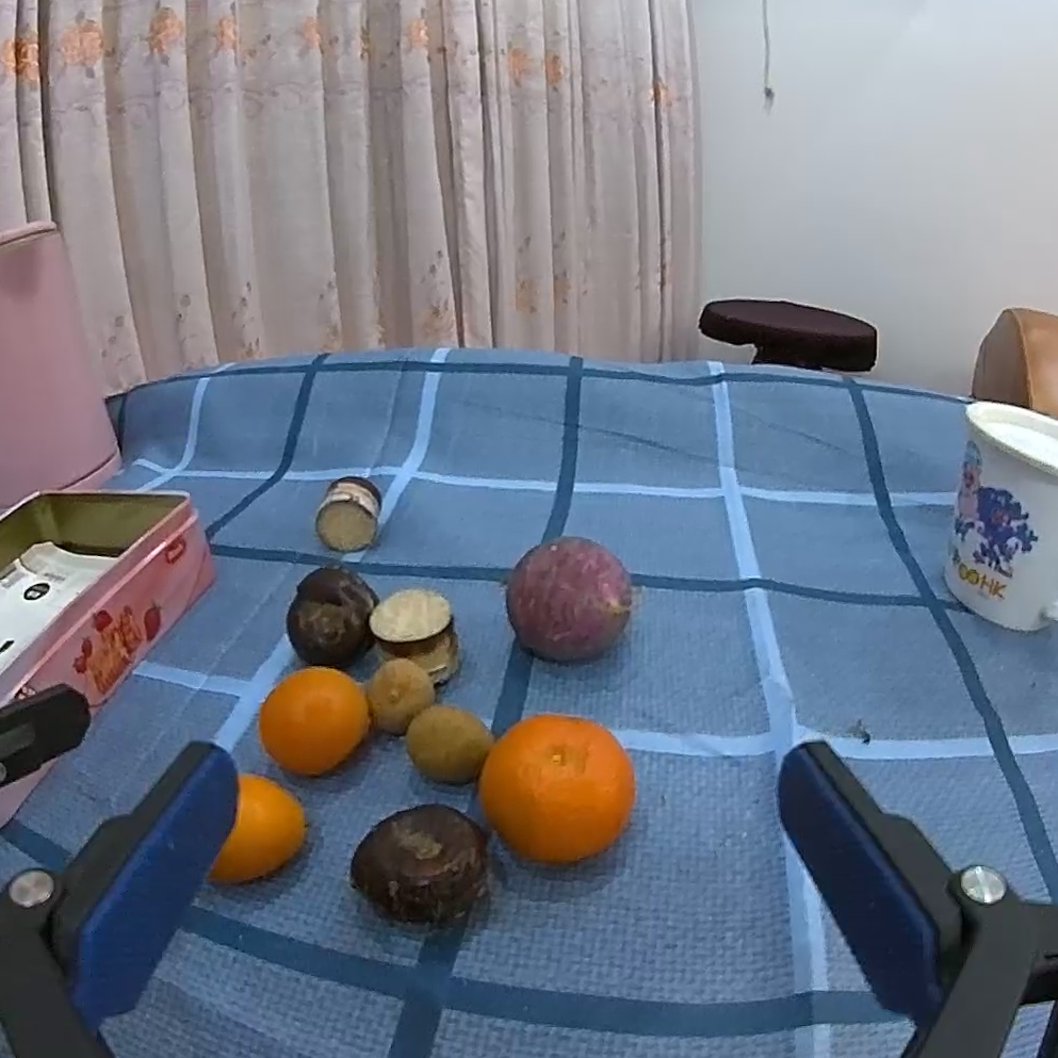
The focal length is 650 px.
width across the purple fruit: 4.9 cm
the purple fruit at pixel x=568, y=590 → the pink tin at pixel x=153, y=576 length: 19.6 cm
